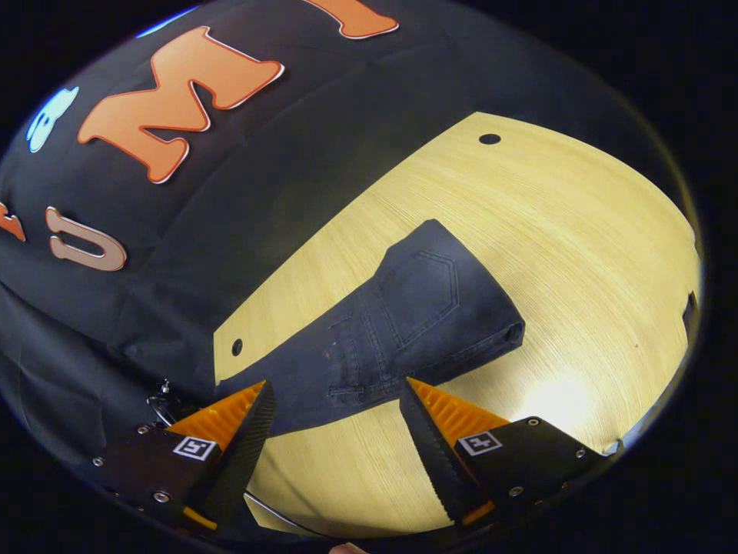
Would you say the back pocket near (x=424, y=295) lies more than 40 centimeters from where the camera is? Return a boolean.
False
Now find how far the back pocket near (x=424, y=295) is from the jeans near (x=374, y=338).
9.5 centimeters.
In this picture, how far from the camera is the jeans near (x=374, y=338)?
32.1 centimeters.
